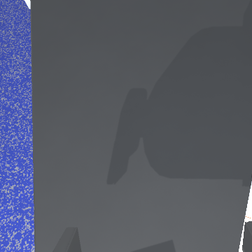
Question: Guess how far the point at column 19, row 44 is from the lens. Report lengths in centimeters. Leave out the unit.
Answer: 130.8

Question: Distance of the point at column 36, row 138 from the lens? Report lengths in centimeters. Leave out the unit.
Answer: 23.4

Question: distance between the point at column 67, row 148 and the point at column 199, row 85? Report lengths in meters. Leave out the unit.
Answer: 0.134

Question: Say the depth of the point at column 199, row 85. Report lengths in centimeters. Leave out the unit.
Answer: 23.3

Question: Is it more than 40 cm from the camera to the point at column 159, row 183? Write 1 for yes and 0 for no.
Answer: 0

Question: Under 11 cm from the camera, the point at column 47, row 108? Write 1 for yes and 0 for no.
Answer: 0

